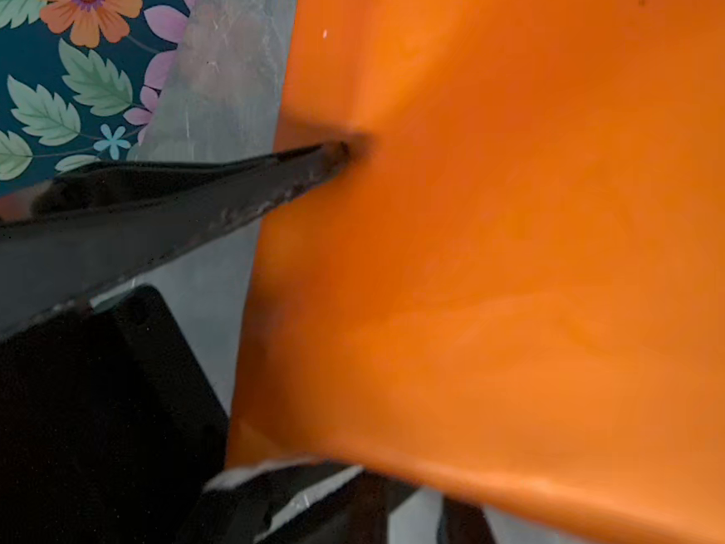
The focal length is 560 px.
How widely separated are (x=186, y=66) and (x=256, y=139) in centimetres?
18.3

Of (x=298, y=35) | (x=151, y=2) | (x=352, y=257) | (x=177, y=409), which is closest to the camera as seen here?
(x=352, y=257)

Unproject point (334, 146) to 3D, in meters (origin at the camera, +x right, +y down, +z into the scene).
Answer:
(-0.005, -0.024, 0.110)

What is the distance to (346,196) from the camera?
10.6cm

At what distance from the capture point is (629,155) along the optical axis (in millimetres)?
58

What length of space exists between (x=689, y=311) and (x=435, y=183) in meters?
0.043

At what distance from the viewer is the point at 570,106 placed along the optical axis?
66mm

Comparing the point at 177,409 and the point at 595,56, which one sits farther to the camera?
the point at 177,409

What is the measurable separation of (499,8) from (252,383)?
3.21 inches

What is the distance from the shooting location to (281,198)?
10.6 centimetres

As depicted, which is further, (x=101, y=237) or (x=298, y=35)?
(x=298, y=35)

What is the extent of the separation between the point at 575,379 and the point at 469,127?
0.039 meters

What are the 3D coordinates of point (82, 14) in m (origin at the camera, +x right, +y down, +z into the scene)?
(-0.263, -0.231, 0.522)

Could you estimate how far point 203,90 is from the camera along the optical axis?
0.415m

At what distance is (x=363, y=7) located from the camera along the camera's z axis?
0.115 metres

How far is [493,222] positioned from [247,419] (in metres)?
0.068

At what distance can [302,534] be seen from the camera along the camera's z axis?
12.0 cm

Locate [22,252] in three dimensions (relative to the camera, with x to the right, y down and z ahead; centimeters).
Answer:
(-5.8, -0.4, 10.1)

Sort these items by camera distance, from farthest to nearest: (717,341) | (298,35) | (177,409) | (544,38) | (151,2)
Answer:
(151,2), (177,409), (298,35), (544,38), (717,341)

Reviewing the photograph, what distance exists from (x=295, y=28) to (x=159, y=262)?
0.069 m

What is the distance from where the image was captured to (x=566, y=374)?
61 mm

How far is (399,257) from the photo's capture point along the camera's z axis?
0.292 ft

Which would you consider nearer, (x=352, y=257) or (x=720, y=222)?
(x=720, y=222)
